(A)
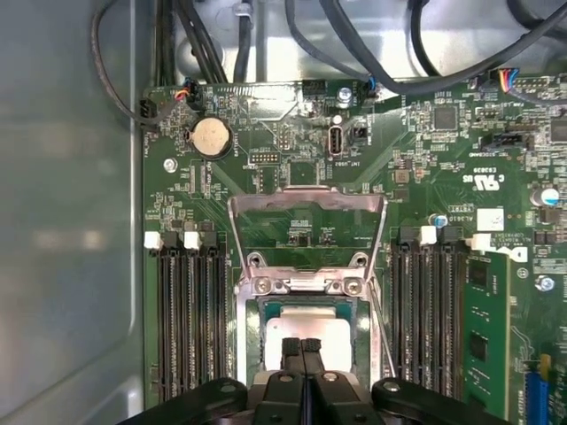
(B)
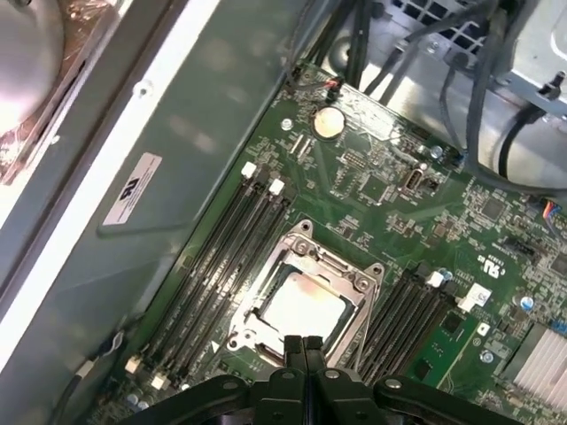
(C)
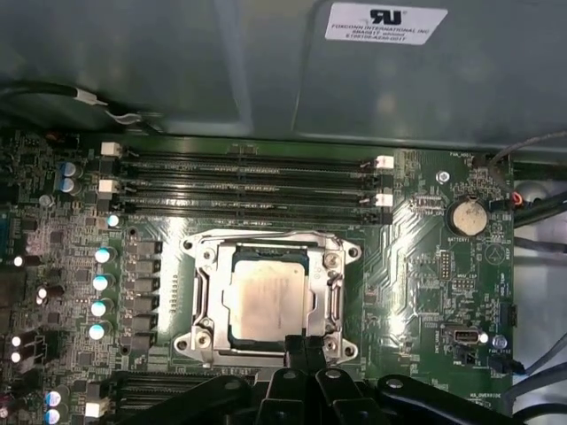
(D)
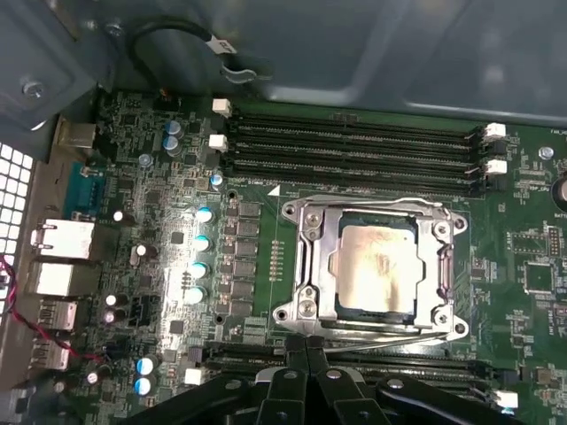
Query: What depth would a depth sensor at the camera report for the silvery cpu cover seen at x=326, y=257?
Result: 182 millimetres
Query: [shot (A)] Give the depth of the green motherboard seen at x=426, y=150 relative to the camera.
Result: 182 millimetres
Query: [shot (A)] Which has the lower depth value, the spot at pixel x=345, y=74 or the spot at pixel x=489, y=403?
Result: the spot at pixel x=489, y=403
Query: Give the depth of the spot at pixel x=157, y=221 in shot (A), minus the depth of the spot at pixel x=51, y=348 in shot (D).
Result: 31 millimetres
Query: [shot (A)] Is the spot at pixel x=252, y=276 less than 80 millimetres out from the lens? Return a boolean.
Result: false
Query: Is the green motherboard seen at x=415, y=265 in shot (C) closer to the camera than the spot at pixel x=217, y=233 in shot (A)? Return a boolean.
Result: false
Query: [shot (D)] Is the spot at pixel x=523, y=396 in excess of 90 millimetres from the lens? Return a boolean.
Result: true
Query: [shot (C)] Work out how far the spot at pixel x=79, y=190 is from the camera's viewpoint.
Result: 198 millimetres
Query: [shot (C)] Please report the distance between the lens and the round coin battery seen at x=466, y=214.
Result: 200 millimetres
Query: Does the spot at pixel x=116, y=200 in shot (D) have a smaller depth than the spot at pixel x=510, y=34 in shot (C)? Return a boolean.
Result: false
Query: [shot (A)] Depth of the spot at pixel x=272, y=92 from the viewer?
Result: 188 millimetres
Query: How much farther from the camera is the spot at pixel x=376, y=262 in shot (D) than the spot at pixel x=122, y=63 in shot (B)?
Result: 93 millimetres
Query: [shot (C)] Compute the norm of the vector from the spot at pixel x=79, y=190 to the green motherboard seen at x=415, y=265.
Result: 197 millimetres
